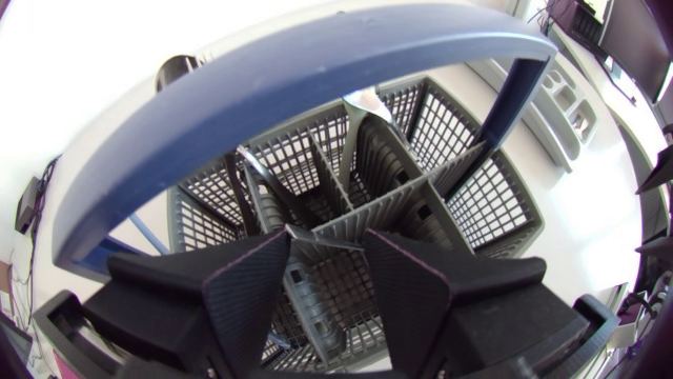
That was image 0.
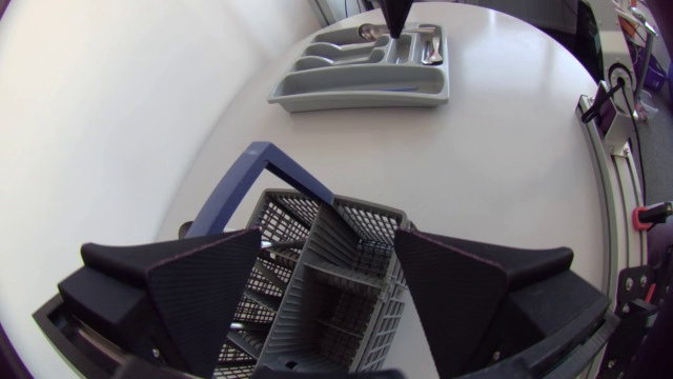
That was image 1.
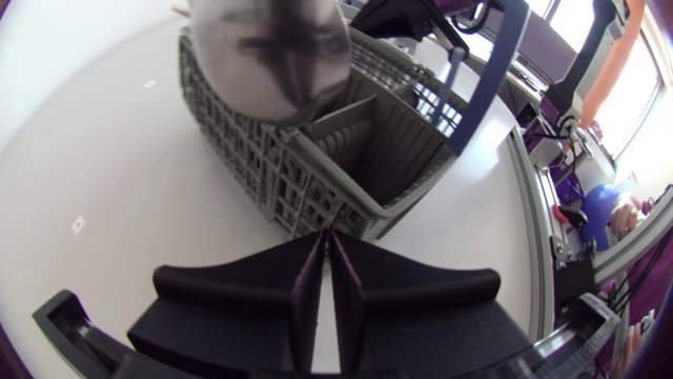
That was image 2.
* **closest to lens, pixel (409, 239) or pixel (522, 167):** Pixel (409, 239)
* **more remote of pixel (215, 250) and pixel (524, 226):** Pixel (524, 226)
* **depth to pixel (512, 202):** 11.3 inches
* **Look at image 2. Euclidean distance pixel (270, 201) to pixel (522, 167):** 16.9 inches
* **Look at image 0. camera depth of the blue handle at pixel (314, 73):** 1.3 inches
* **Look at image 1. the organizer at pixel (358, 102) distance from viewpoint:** 16.1 inches
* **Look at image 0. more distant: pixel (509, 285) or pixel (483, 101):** Pixel (483, 101)
